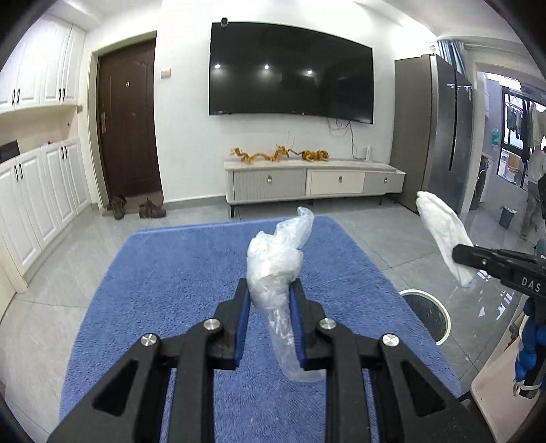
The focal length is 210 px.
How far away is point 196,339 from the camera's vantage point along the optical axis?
0.221 ft

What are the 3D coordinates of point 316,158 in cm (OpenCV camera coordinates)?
(41.3, -63.6, 175.9)

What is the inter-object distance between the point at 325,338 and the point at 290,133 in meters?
1.894

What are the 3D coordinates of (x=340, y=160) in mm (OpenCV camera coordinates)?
(693, -691, 1906)

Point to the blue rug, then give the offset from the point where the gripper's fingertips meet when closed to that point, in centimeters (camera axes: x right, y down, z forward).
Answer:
(170, 272), offset (-20.7, 5.3, 26.5)

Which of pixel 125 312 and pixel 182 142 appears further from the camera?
pixel 182 142

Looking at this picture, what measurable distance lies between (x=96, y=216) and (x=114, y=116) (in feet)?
3.943

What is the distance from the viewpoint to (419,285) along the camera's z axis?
953 mm

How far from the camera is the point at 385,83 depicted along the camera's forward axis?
161.4 centimetres

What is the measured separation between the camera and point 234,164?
157.8 centimetres

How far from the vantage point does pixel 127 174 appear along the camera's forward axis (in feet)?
6.815

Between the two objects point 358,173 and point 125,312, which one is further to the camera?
point 358,173

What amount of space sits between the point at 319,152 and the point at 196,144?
1079mm

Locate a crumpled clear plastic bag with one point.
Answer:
[276, 258]

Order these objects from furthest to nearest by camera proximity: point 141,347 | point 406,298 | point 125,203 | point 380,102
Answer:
point 125,203 → point 380,102 → point 406,298 → point 141,347

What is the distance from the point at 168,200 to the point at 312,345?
2.007 metres

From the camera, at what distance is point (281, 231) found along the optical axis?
0.132 meters

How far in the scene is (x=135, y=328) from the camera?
10.49 inches

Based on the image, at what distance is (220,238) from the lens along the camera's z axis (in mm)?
515
